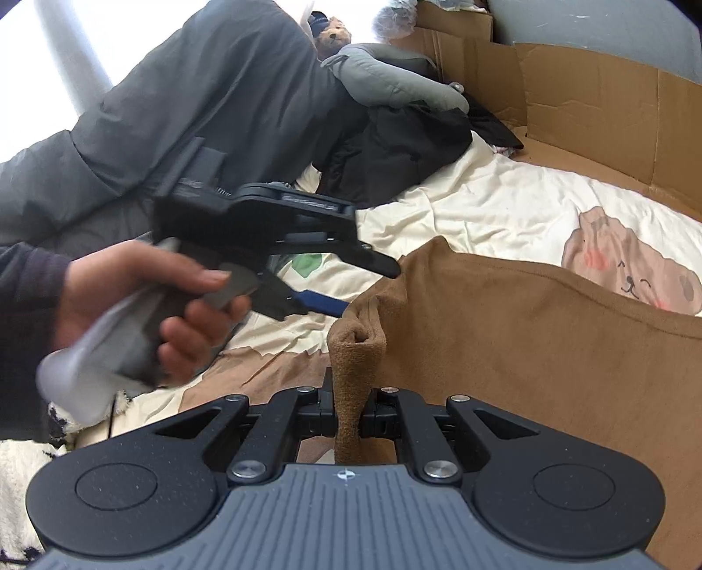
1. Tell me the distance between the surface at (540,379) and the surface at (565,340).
roughly 5.1cm
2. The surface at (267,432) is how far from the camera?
roughly 7.1cm
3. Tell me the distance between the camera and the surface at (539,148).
roughly 53.5cm
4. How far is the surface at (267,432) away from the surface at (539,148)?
roughly 70.5cm
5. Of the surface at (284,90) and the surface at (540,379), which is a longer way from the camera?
the surface at (284,90)
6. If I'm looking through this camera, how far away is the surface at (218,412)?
roughly 8.1cm
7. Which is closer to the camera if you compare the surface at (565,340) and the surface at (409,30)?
the surface at (565,340)
